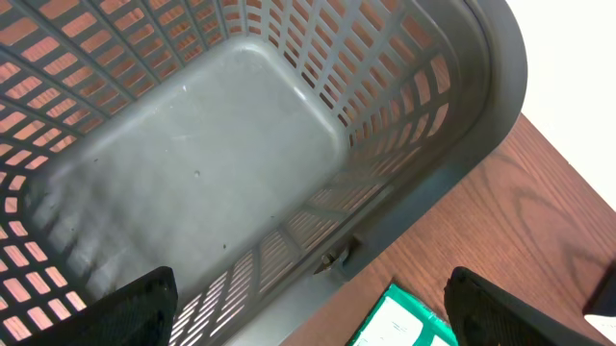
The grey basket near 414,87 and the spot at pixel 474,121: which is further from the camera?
The grey basket near 414,87.
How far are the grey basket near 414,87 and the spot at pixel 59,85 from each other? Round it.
Approximately 34 cm.
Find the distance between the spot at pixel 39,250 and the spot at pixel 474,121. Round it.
Approximately 46 cm.
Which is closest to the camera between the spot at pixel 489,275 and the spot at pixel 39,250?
The spot at pixel 39,250.
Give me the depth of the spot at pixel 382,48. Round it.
Approximately 30 cm.
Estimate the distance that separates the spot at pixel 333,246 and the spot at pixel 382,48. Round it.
Approximately 22 cm.
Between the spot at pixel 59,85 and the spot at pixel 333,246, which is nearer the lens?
The spot at pixel 333,246.
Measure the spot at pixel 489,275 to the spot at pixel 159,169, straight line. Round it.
Approximately 47 cm.
